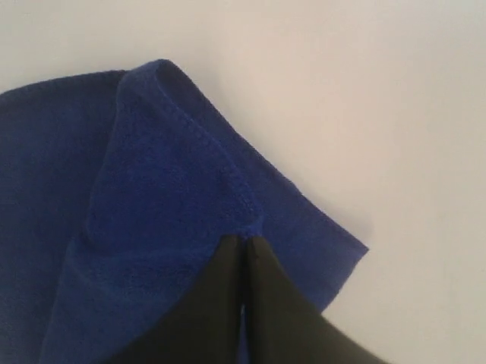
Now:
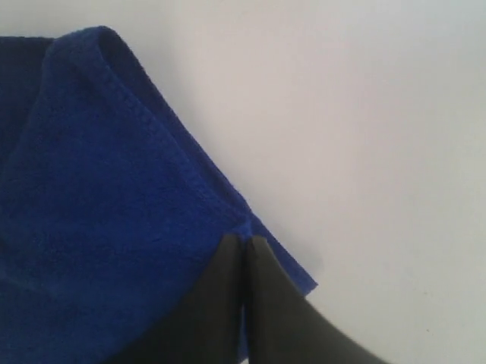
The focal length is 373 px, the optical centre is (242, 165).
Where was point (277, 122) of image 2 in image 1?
[352, 119]
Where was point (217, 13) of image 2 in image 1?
[292, 27]
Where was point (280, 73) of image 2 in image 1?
[352, 75]
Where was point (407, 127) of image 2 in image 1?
[473, 115]
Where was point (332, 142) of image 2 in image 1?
[405, 133]
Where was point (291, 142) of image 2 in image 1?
[367, 135]
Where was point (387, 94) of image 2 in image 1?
[452, 85]
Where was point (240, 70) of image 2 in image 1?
[315, 76]
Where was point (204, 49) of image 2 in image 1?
[283, 60]
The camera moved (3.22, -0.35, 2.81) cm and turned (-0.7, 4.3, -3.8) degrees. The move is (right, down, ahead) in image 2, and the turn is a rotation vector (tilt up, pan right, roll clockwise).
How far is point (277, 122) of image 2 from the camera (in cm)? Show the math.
Match in image 1: (352, 119)
Lens distortion: small
Corrected for the turn = (352, 119) rotated by (0.7, -4.3, 3.8) degrees = (325, 122)
Parallax in x = 325 - 277 = 48 px
Pixels from centre = 325 - 242 = 83 px
Depth = (focal length * move right - pixels from centre * move ahead) / parallax = (373 * 3.22 - 83 * 2.81) / 48 = (1201.06 - 233.23) / 48 = 967.83 / 48 = 20.2 cm
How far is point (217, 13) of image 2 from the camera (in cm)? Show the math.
Match in image 1: (292, 27)
Lens distortion: small
Corrected for the turn = (292, 27) rotated by (0.7, -4.3, 3.8) degrees = (273, 26)
Parallax in x = 273 - 217 = 56 px
Pixels from centre = 273 - 242 = 31 px
Depth = (focal length * move right - pixels from centre * move ahead) / parallax = (373 * 3.22 - 31 * 2.81) / 56 = (1201.06 - 87.11) / 56 = 1113.95 / 56 = 19.9 cm
